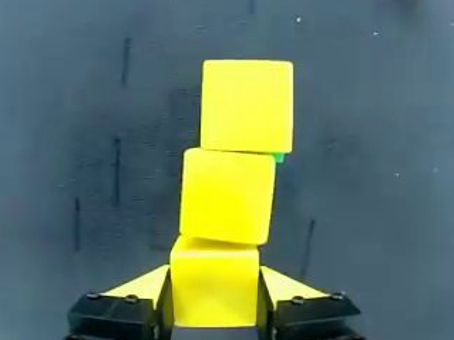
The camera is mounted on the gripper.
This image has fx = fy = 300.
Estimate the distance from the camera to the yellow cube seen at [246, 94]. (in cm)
9.5cm
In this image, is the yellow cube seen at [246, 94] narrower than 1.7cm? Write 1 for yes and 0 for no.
0
